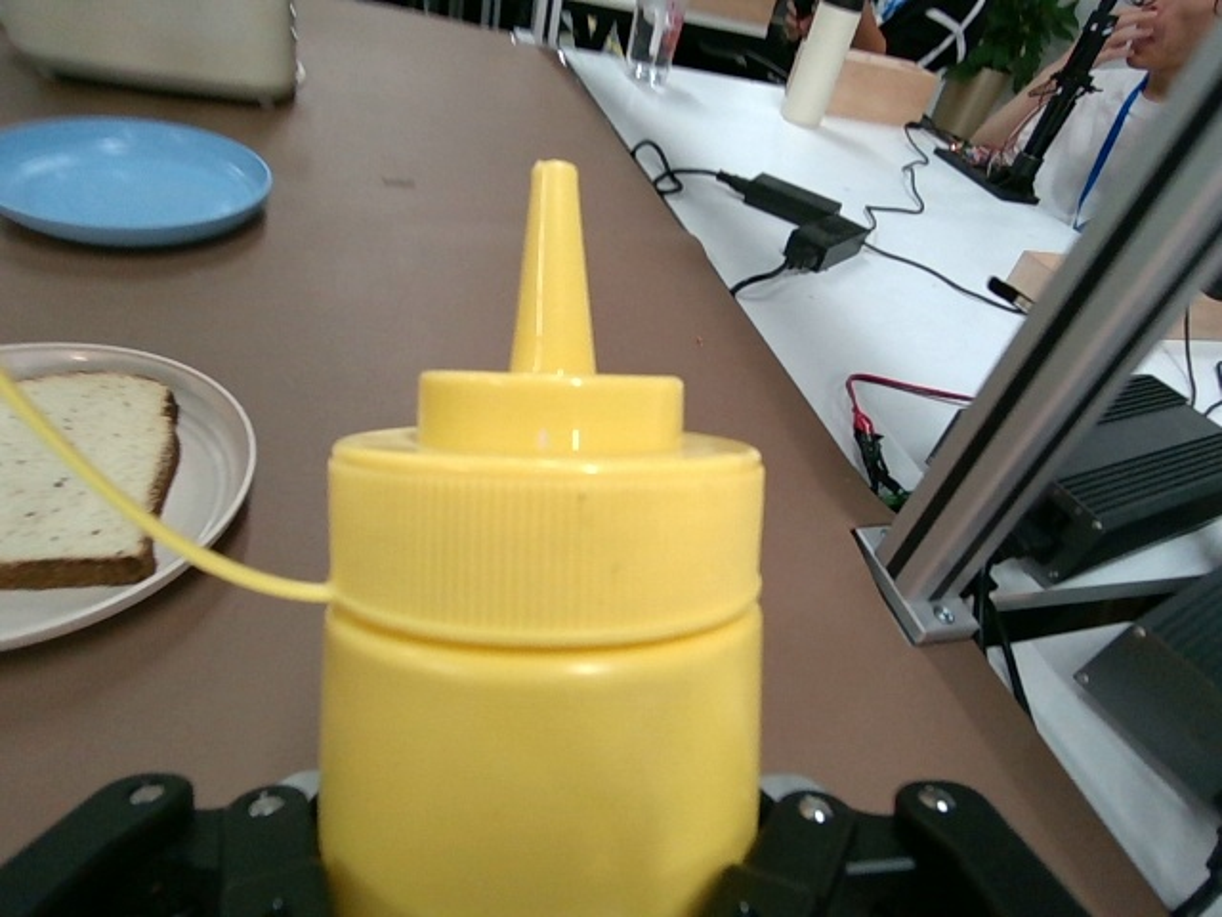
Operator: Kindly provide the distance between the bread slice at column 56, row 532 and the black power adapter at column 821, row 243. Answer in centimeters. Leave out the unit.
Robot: 68.9
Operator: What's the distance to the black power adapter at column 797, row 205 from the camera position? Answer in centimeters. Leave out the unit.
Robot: 84.9
